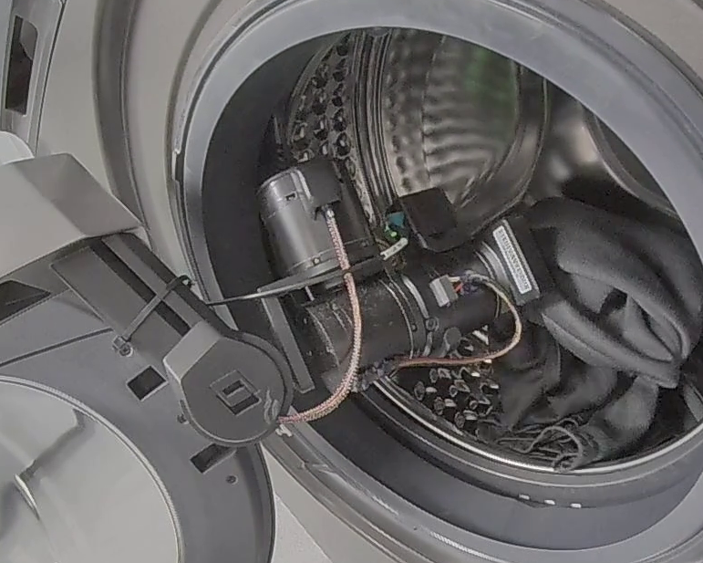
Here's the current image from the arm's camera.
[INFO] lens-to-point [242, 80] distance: 8 in
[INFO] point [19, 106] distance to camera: 14 in
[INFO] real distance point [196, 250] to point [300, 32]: 6 in
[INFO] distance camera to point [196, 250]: 12 in
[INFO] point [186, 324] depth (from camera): 8 in
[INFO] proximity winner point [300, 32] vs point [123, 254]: point [300, 32]
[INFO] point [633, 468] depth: 10 in
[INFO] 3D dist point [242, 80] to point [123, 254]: 4 in
